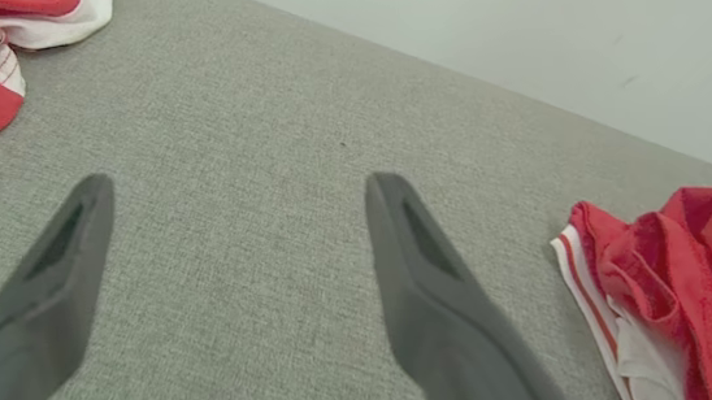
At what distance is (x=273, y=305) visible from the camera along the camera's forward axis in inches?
8.65

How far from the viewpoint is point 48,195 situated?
0.216 m

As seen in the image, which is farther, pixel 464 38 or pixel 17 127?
pixel 464 38

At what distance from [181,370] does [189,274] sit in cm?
3.5

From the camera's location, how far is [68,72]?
0.901ft

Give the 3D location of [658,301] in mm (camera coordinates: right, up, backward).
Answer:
(107, -36, -257)

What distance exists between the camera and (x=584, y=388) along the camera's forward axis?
0.246 metres

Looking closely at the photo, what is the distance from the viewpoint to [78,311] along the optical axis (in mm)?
80

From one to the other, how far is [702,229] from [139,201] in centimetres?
22.3

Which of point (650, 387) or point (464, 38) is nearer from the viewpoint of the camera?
point (650, 387)

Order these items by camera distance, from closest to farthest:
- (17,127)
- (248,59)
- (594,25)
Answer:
1. (17,127)
2. (248,59)
3. (594,25)

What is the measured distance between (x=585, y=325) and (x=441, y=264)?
20.4 cm

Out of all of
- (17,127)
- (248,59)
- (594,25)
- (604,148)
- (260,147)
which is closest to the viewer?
(17,127)

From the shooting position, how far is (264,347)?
207 mm

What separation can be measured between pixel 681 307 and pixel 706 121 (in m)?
0.509

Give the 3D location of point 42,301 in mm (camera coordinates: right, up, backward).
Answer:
(-39, -13, -75)

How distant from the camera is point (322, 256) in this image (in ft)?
0.803

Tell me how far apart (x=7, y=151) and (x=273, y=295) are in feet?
0.380

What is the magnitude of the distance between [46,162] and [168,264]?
0.066m

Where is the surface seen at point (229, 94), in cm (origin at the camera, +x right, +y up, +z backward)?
(-6.3, 5.2, -30.9)

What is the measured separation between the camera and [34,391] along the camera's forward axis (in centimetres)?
7.2

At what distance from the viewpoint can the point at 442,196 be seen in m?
0.304

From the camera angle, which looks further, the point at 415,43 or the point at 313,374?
the point at 415,43
